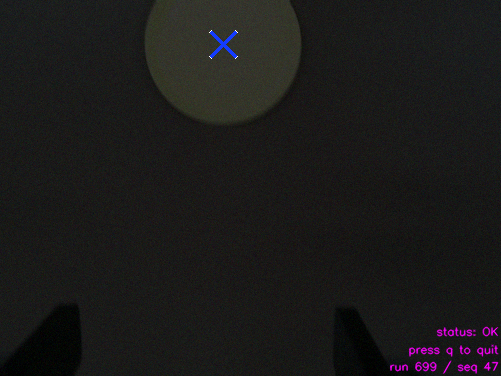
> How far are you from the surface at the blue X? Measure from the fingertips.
16.2 inches
